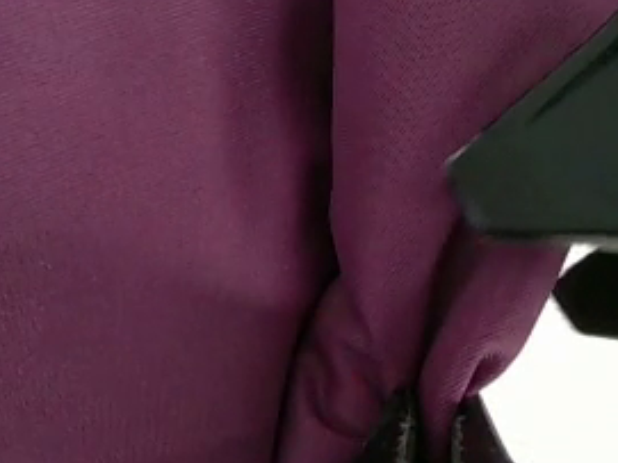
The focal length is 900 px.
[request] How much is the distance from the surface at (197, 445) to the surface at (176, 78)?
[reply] roughly 5.6 centimetres
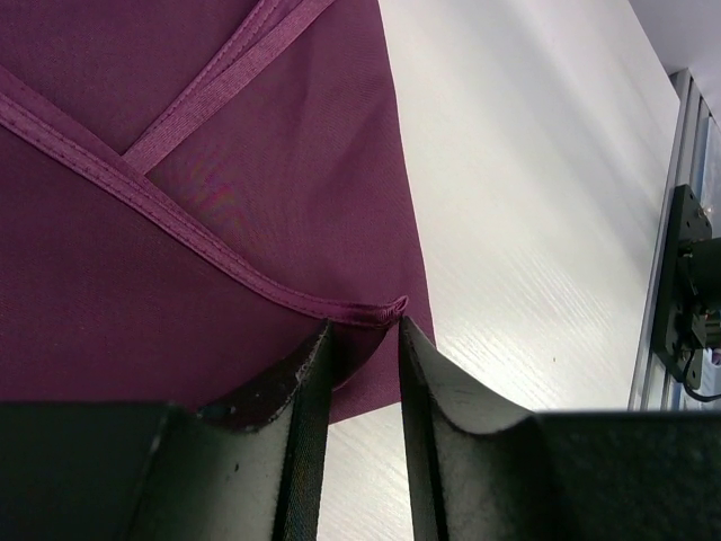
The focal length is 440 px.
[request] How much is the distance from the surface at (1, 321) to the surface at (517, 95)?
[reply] roughly 29.6 centimetres
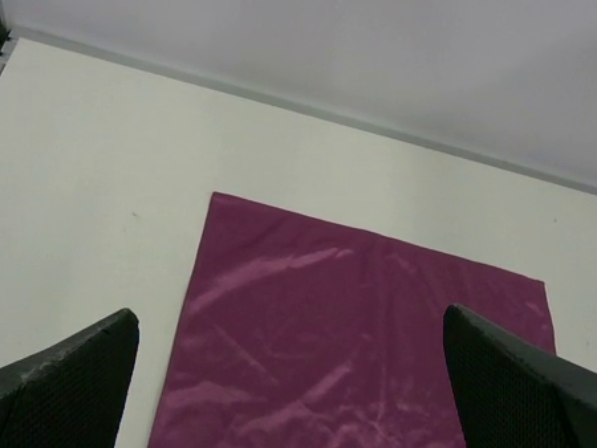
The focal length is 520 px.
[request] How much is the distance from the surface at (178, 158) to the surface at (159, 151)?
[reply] roughly 2.4 centimetres
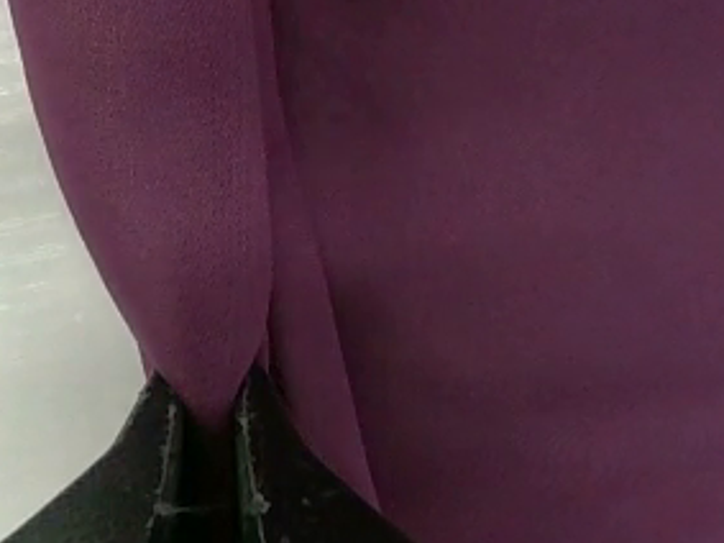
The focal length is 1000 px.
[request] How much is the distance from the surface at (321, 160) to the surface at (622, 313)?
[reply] roughly 6.2 centimetres
